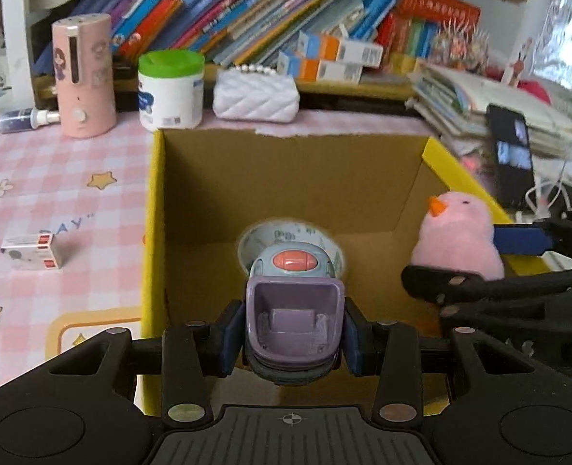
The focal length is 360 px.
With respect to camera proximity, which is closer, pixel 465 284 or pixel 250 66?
pixel 465 284

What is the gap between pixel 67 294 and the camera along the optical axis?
0.26 metres

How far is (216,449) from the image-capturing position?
52mm

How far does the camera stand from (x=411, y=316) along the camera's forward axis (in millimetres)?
301

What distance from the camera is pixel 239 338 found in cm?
11.8

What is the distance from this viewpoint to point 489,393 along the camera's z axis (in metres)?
0.06

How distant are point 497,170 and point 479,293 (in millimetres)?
385

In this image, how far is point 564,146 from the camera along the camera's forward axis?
0.49 meters

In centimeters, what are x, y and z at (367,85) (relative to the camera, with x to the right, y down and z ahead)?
(15.2, -27.3, 62.5)

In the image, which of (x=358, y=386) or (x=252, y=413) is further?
(x=358, y=386)

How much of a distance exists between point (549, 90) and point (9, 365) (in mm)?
1563

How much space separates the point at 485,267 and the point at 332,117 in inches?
18.66

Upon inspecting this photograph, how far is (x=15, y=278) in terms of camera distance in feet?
0.85

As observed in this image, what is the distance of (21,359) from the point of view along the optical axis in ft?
0.69

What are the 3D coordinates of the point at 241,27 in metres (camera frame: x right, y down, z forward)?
(-0.079, -0.353, 0.552)

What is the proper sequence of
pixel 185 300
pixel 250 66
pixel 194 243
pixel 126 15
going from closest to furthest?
pixel 185 300 → pixel 194 243 → pixel 126 15 → pixel 250 66

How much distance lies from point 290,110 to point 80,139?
30.7 cm

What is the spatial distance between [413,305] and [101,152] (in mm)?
407

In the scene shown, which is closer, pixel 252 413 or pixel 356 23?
pixel 252 413

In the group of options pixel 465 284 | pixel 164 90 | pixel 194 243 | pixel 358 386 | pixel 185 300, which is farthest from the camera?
pixel 164 90

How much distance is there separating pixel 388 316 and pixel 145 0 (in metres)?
0.57

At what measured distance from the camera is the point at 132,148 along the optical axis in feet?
1.43

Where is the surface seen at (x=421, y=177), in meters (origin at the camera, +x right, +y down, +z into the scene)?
(0.130, -0.052, 0.326)
